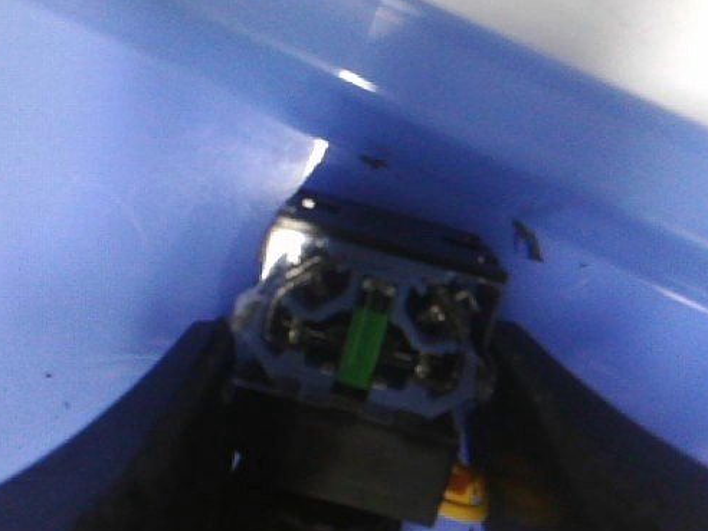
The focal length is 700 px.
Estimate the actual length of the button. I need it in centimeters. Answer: 1.2 centimetres
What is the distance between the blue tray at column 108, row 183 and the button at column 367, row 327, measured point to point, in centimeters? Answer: 6.0 centimetres
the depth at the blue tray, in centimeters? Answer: 13.1 centimetres
